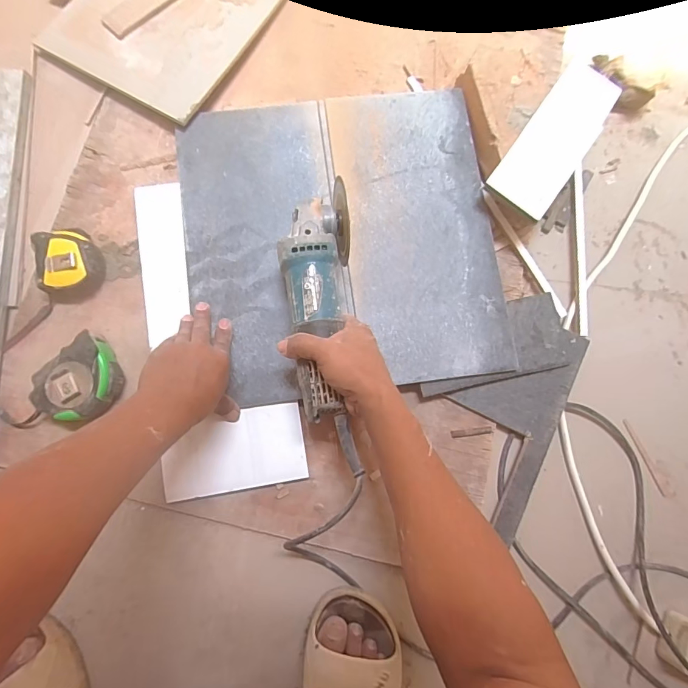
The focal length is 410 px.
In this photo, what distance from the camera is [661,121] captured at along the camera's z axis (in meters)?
0.61

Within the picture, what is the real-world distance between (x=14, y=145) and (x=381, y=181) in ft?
1.54

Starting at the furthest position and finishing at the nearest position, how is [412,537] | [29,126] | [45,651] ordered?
[29,126] → [45,651] → [412,537]

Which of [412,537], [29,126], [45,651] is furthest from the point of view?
[29,126]

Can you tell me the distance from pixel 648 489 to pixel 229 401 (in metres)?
0.55

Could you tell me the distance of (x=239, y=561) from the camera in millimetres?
495

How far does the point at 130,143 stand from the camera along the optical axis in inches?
21.76

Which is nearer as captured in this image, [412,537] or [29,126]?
[412,537]

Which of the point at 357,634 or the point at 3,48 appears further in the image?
the point at 3,48

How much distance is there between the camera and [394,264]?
523mm

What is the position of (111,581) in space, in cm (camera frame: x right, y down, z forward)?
(-26.9, 27.4, 47.9)

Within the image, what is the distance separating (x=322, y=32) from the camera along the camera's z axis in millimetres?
592

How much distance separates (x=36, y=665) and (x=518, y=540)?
54.3 centimetres

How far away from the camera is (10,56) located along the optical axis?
553 mm

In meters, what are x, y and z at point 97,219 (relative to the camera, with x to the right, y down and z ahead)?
(-0.319, -0.161, 0.535)

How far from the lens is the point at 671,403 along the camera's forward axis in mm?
565

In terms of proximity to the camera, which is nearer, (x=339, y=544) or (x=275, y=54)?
(x=339, y=544)

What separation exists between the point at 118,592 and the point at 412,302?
19.14 inches

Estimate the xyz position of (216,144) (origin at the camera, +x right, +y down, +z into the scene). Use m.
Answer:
(-0.167, -0.261, 0.543)

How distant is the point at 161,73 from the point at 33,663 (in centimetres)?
69.5

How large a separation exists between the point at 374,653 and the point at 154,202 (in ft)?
1.96

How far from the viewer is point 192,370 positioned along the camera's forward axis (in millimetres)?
401

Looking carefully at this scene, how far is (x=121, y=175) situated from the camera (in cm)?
54.5
